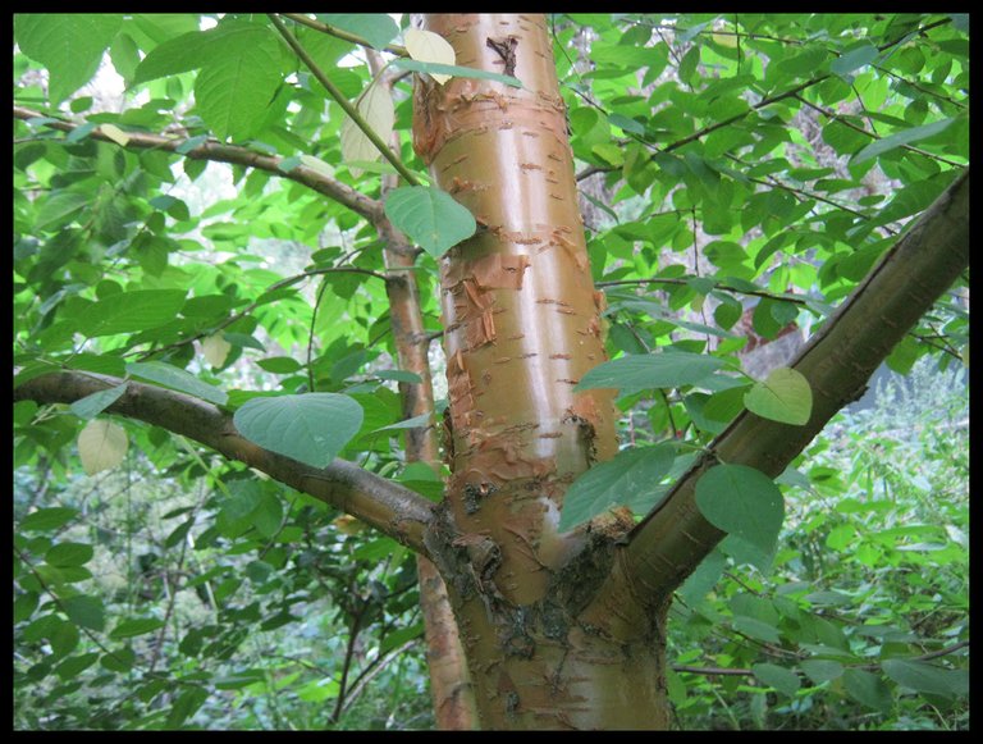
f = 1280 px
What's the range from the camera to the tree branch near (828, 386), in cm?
117.1 cm.
